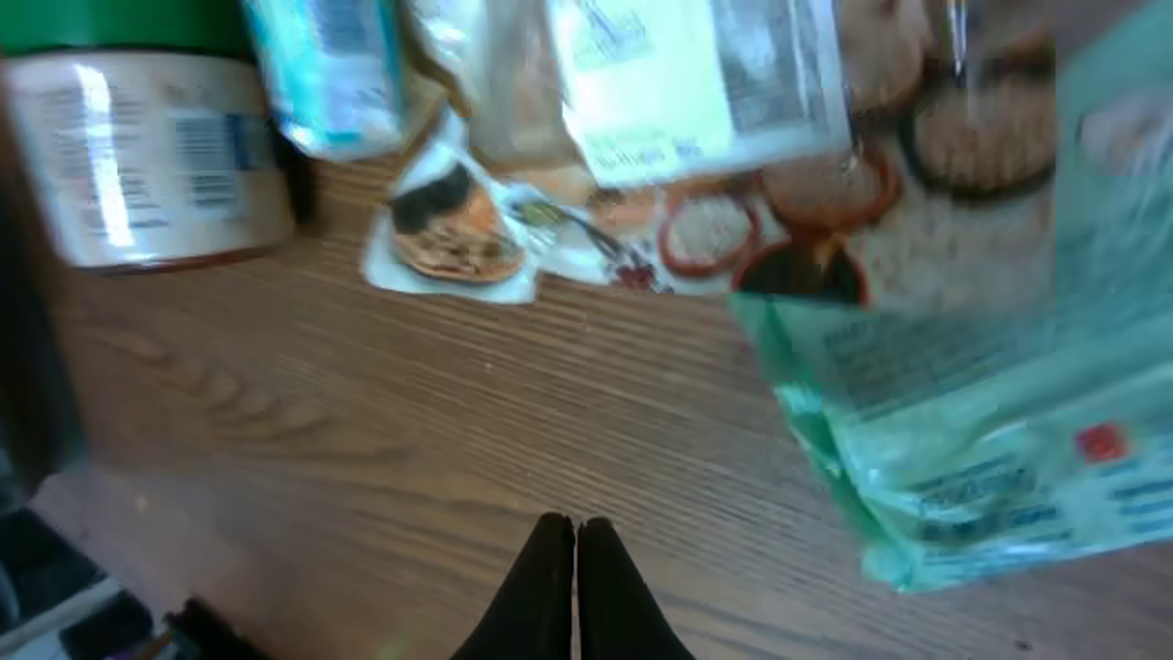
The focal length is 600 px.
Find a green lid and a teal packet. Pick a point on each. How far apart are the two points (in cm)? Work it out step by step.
Green lid: pixel (33, 33), depth ≈ 15.8 cm
Teal packet: pixel (327, 39), depth ≈ 13.4 cm
Difference in the image plane ≈ 8.9 cm
Depth difference = 15.8 - 13.4 = 2.4 cm
Straight-line distance = √(difference in the image plane² + depth difference²) = √(8.9² + 2.4²) = 9.2 cm
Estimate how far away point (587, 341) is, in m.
0.17
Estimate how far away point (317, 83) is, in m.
0.14
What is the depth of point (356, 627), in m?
0.30
